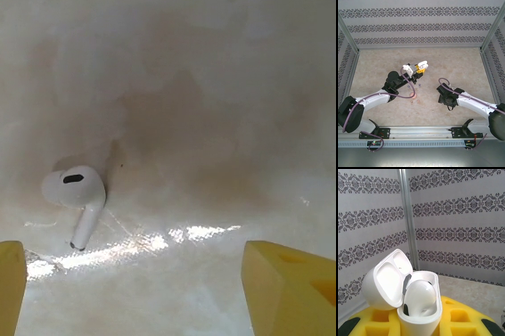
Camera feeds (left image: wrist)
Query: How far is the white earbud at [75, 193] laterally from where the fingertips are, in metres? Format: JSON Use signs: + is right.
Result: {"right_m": -0.021}
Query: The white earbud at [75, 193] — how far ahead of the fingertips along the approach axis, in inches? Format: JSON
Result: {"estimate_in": 1.5}
